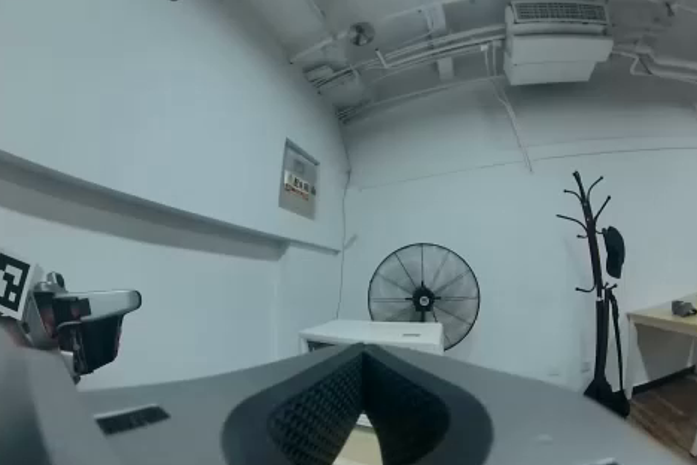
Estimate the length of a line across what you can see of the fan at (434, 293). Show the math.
Physical size ≈ 75.1 cm
Edge pixels: (376, 270), (477, 311)
Apparent size = √((477 − 376)² + (311 − 270)²) = 109 px
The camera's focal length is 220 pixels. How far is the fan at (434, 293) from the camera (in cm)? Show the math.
Distance = focal length × physical size ÷ apparent size = 220 × 75.1 ÷ 109 = 151.6 cm
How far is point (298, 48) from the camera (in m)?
1.635
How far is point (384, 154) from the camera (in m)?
2.258
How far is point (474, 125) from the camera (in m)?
1.901
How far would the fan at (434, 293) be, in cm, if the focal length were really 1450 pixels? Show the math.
Distance = focal length × physical size ÷ apparent size = 1450 × 75.1 ÷ 109 = 999.0 cm
